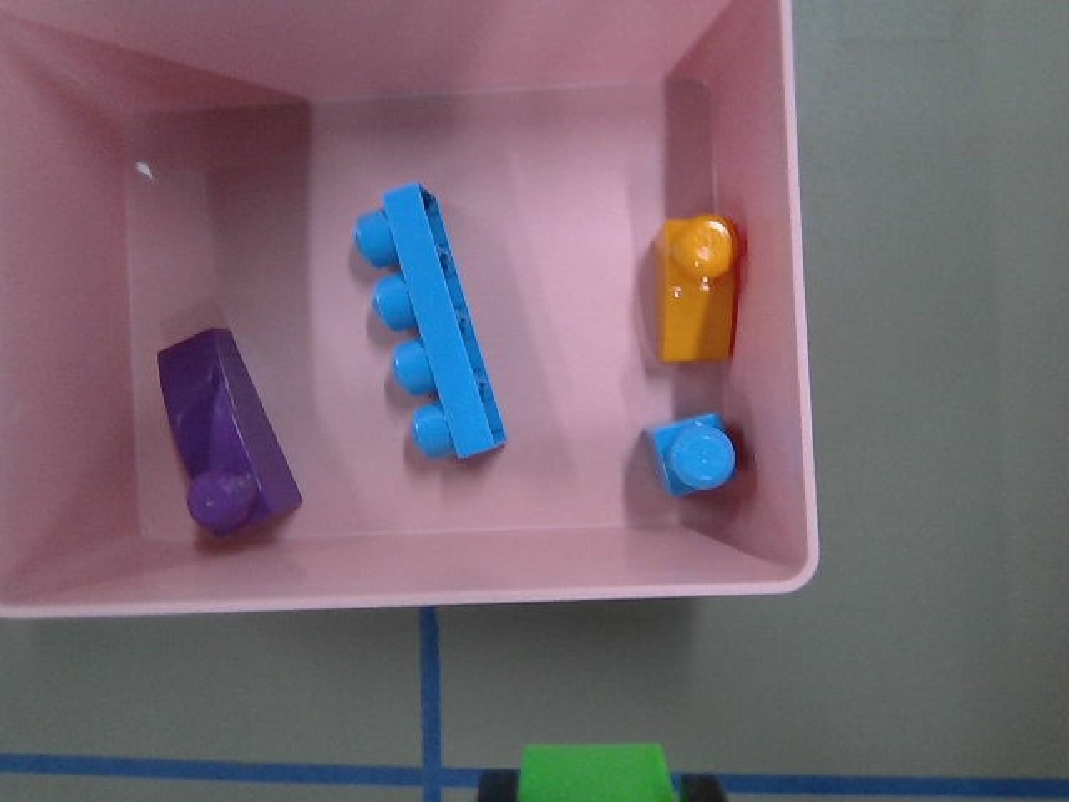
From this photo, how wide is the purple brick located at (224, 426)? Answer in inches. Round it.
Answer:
about 2 in
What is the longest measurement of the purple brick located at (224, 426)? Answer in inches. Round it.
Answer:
about 4 in
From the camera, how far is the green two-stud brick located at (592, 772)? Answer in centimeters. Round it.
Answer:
about 16 cm
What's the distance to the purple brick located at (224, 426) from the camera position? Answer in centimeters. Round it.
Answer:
about 36 cm
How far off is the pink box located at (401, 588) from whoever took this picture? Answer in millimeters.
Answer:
about 297 mm
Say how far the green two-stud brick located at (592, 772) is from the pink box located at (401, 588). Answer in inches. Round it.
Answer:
about 6 in
